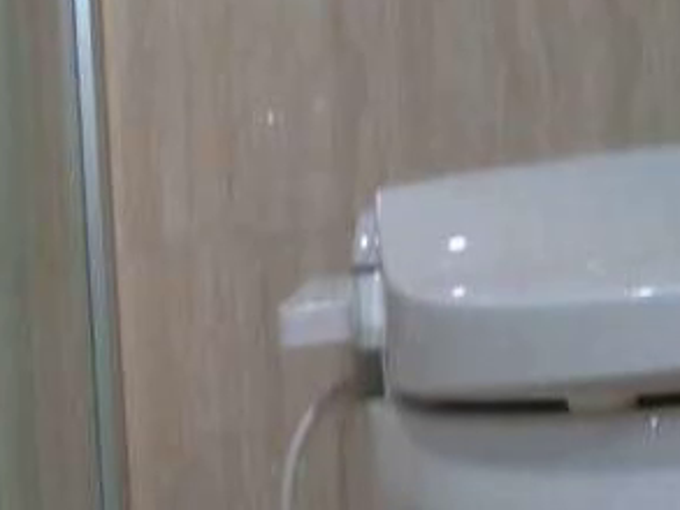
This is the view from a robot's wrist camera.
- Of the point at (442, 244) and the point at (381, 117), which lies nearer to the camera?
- The point at (442, 244)
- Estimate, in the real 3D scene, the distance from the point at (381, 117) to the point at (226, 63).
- Roughly 24.8 cm
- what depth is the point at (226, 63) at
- Roughly 118.9 cm
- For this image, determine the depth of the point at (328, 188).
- Roughly 116.9 cm
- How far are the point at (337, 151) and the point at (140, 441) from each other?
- Roughly 45.2 cm
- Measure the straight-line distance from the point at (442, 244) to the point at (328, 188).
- Roughly 53.7 cm
